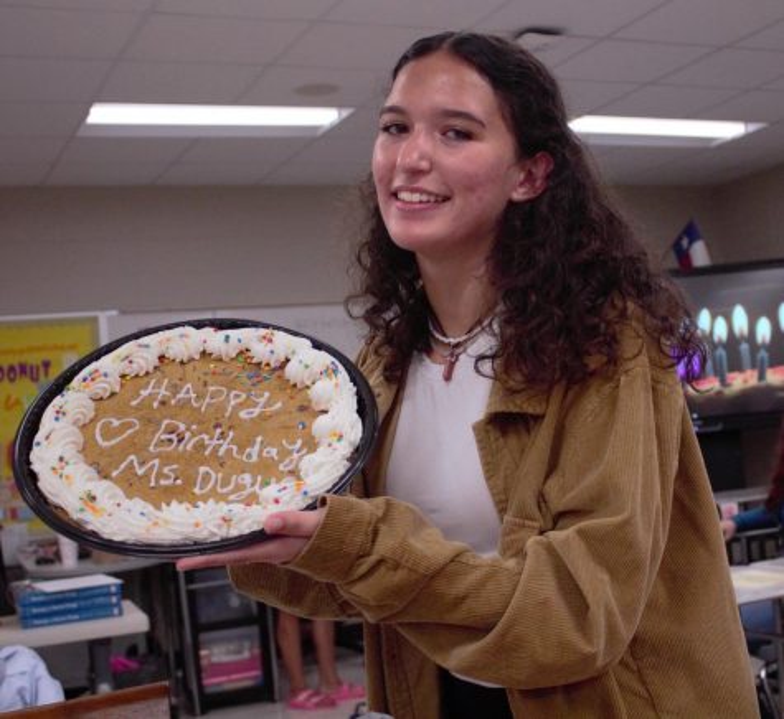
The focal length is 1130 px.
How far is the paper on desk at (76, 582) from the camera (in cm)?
380.9
